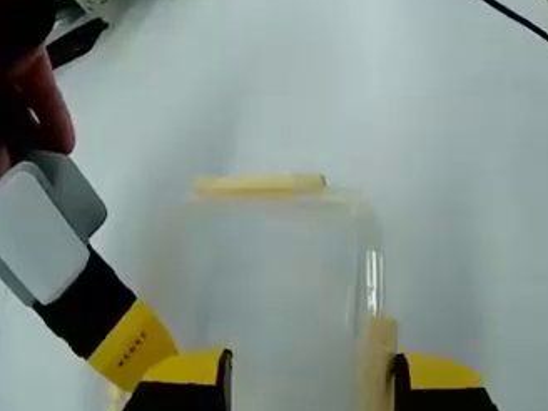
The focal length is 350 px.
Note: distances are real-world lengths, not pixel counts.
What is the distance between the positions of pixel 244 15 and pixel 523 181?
0.324m

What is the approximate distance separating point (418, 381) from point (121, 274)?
0.223m

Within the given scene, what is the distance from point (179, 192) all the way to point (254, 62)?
0.458 ft

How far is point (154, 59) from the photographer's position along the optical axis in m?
0.365

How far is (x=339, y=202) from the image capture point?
0.722 feet

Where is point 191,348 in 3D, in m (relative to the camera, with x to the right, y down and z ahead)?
(-0.053, 0.089, 0.204)

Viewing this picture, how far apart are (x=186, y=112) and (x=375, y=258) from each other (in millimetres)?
205

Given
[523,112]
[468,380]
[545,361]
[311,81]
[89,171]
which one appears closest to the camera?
[468,380]

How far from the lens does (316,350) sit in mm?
184

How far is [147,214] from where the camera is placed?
261mm

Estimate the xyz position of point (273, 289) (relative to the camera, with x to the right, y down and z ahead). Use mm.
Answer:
(-1, 50, 207)

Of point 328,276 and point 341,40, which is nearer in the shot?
point 328,276

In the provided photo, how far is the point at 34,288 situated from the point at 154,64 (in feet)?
1.133

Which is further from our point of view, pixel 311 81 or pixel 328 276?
pixel 311 81

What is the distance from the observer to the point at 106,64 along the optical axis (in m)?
0.402

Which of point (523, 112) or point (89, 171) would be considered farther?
point (89, 171)

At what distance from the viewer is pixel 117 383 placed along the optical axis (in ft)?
0.305

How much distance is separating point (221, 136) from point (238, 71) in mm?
76

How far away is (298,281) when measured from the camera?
0.672 ft

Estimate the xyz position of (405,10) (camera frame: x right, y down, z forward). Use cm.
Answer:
(12.5, -19.1, 29.1)

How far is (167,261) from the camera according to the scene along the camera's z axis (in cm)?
23.7

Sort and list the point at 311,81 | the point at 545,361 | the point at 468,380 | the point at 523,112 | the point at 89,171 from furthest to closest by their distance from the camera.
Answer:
the point at 89,171
the point at 311,81
the point at 523,112
the point at 545,361
the point at 468,380

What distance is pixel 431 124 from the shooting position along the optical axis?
0.226m
